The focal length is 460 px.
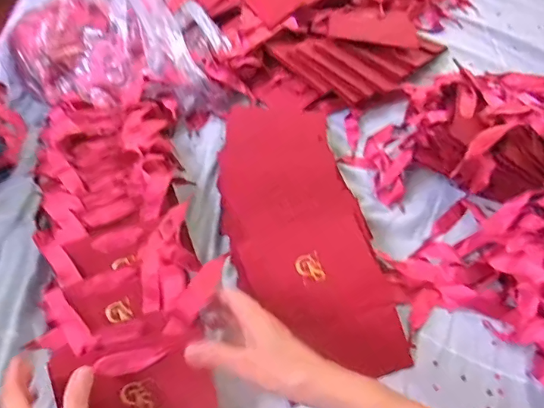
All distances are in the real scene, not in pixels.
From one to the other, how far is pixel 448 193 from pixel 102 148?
47.5 cm

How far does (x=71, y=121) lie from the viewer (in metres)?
0.64

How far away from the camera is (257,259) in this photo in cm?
51.1

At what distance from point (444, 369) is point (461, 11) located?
2.130ft

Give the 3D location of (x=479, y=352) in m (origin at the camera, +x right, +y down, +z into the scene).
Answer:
(0.224, 0.161, 0.515)

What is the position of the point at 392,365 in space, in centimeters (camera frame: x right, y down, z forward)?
(12.7, 17.2, 50.1)

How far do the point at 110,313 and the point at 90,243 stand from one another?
0.296 feet

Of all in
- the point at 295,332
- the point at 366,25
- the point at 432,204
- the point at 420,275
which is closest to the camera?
the point at 295,332

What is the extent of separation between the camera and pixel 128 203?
0.56 m

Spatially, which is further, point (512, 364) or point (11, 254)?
point (11, 254)

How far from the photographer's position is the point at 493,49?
808 millimetres

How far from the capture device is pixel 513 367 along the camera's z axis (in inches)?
19.76

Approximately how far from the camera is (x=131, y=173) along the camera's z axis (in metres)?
0.57

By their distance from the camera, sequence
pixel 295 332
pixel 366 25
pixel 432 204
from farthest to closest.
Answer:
pixel 366 25
pixel 432 204
pixel 295 332

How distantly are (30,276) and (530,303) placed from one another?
58.8cm

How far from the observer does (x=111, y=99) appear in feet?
2.32

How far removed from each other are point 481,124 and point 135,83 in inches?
19.18

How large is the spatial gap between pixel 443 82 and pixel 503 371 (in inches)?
14.59

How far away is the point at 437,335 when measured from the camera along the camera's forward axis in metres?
0.53

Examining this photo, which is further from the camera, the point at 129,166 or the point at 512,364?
the point at 129,166

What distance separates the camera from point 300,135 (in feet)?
2.09

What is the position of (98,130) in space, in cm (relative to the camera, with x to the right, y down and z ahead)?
(-24.4, -10.3, 63.2)

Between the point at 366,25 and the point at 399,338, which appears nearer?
the point at 399,338
